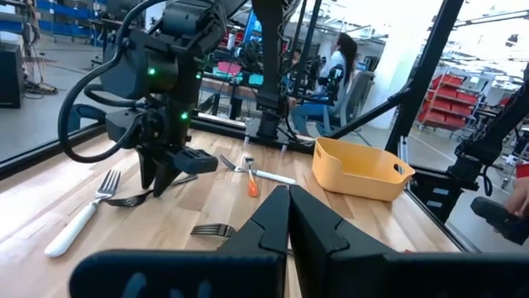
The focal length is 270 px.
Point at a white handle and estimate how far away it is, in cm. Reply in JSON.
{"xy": [58, 247], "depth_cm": 28.4}
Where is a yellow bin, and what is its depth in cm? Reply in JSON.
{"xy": [368, 181], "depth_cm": 55.4}
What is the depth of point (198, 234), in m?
0.36
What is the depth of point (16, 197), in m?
0.34
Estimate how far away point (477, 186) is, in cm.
78.4
